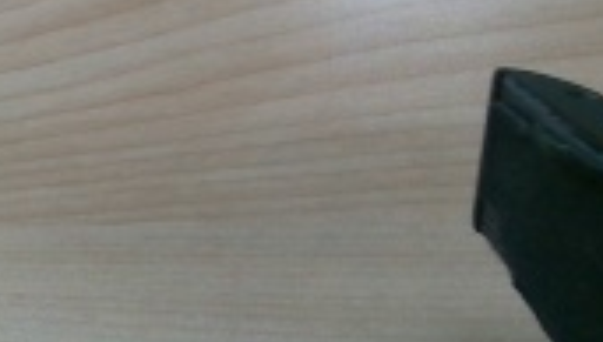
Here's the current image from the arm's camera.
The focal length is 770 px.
Q: Is it point (506, 276) or point (562, 22) that's farther from the camera?
1: point (506, 276)
2: point (562, 22)
A: 2
Q: is point (308, 178) more distant from the lens than point (569, 216)
1: Yes
2: No
A: 1
Q: Report the depth value at point (389, 139).
1: 33 centimeters
2: 15 centimeters
3: 7 centimeters
4: 71 centimeters
A: 2
Q: distance camera point (276, 301)
1: 4 centimeters
2: 2 centimeters
3: 13 centimeters
4: 7 centimeters
A: 3
Q: Quick one: depth of point (192, 262)?
1: 4 centimeters
2: 8 centimeters
3: 2 centimeters
4: 14 centimeters
A: 4
